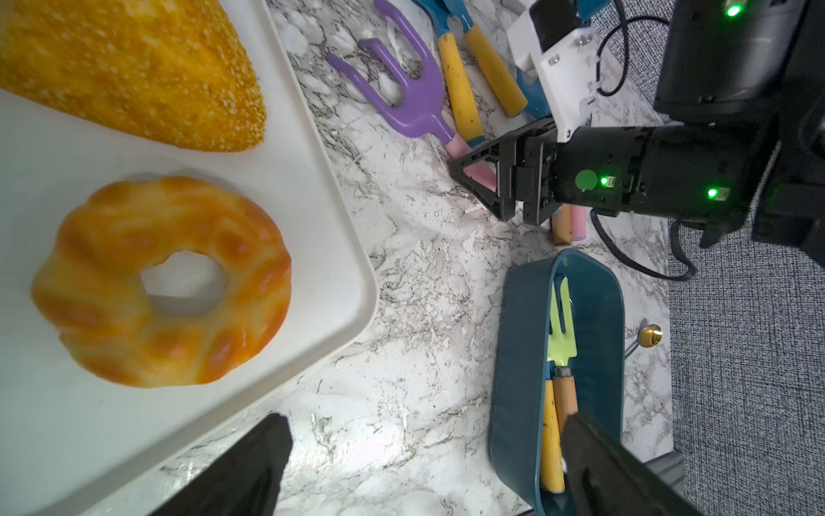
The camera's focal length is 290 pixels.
**Which of the two, the doughnut at pixel 160,281 or the storage box at pixel 518,357, is closer to the gripper's fingertips right now?**
the doughnut

**Relative to the storage box at pixel 518,357, tell me if the bread loaf at pixel 133,67 is right or left in the image.**
left

**Quick one: is the gripper right or left of the white tray at pixel 291,178 in the frame?**
right

**Does the bread loaf at pixel 133,67 have to move farther from or closer to the camera to get to the storage box at pixel 518,357?**
farther

